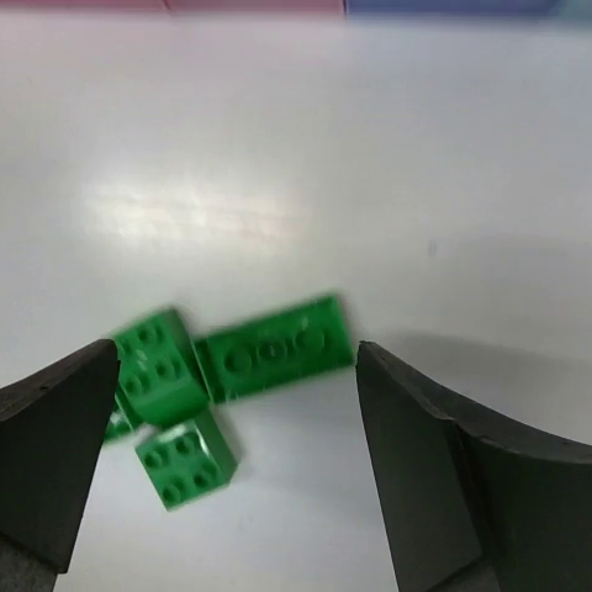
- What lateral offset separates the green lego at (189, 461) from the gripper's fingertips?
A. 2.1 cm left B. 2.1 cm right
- A
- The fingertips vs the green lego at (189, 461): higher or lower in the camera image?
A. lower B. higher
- B
